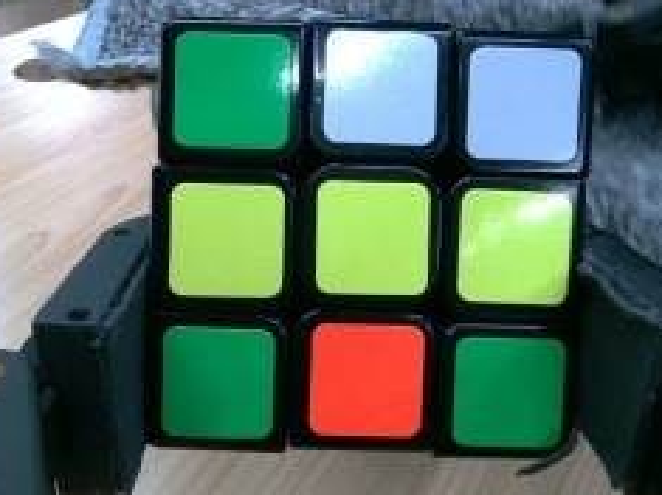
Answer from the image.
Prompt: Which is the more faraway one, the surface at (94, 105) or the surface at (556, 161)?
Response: The surface at (94, 105)

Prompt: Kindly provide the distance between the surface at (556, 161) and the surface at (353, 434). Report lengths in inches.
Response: About 1.8 inches

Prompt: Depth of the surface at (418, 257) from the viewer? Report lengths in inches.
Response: About 3.3 inches

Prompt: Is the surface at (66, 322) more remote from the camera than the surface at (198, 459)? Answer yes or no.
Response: No

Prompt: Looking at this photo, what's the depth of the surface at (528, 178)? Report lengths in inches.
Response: About 3.3 inches

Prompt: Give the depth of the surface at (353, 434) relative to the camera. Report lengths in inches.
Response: About 3.4 inches

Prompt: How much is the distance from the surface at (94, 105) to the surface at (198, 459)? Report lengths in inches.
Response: About 10.7 inches

